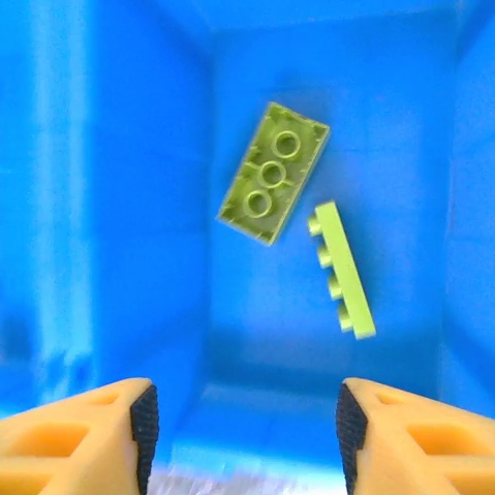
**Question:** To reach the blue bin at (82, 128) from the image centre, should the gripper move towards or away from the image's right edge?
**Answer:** away from

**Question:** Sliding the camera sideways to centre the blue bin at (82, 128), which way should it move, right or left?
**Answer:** left

